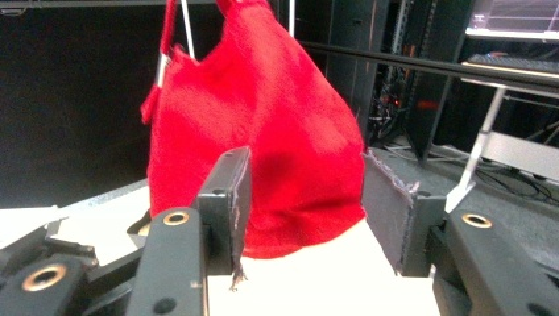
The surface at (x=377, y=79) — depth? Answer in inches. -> The surface at (x=377, y=79) appears at a camera distance of 66.3 in.
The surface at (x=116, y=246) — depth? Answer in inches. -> The surface at (x=116, y=246) appears at a camera distance of 19.9 in.
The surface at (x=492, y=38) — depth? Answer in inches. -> The surface at (x=492, y=38) appears at a camera distance of 50.8 in.
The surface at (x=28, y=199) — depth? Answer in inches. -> The surface at (x=28, y=199) appears at a camera distance of 44.2 in.
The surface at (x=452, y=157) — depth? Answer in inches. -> The surface at (x=452, y=157) appears at a camera distance of 77.4 in.
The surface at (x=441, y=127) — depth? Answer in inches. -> The surface at (x=441, y=127) appears at a camera distance of 81.0 in.
